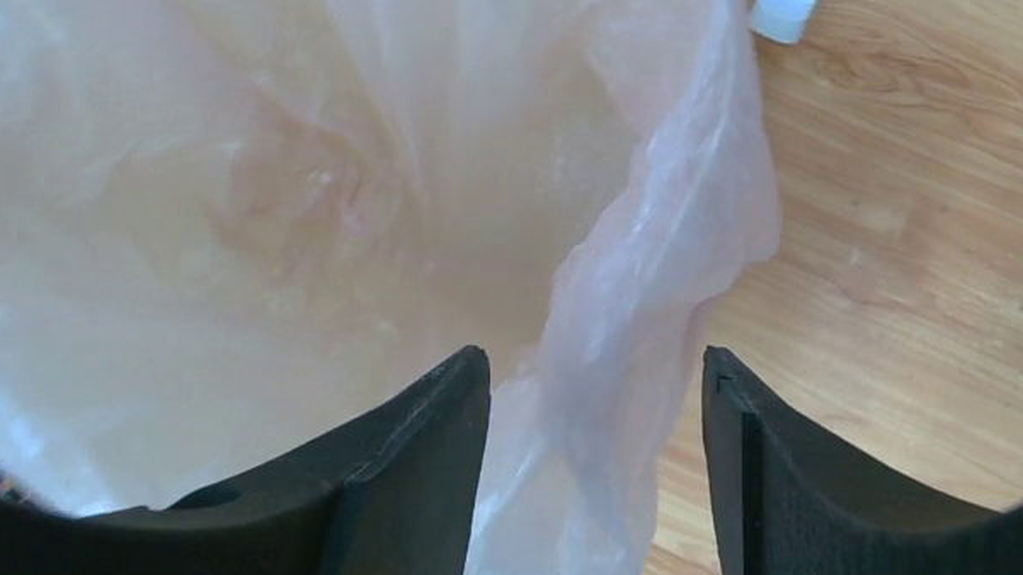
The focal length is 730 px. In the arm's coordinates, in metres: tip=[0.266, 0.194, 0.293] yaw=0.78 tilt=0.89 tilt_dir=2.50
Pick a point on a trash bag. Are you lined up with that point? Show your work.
Trash bag: at (217, 194)
Going straight down, the gripper lands at: (600, 360)
Error right in the image ≈ -0.186 m
Error up in the image ≈ 0.050 m
Image right, in the arm's axes = (cos(yaw), sin(yaw)) = (cos(0.78), sin(0.78)) = (0.711, 0.703)
Image up, in the arm's axes = (-sin(yaw), cos(yaw)) = (-0.703, 0.711)
Move = error right × image right + error up × image up = -0.186 × (0.711, 0.703) + 0.050 × (-0.703, 0.711) = (-0.167, -0.095) m
Goal = tip + move = (0.266, 0.194) + (-0.167, -0.095) = (0.099, 0.099) m
Length of the move = √((-0.167)² + (-0.095)²) = 0.192 m
Lined up (within 0.02 m)? 0.192 ≥ 0.02, so no
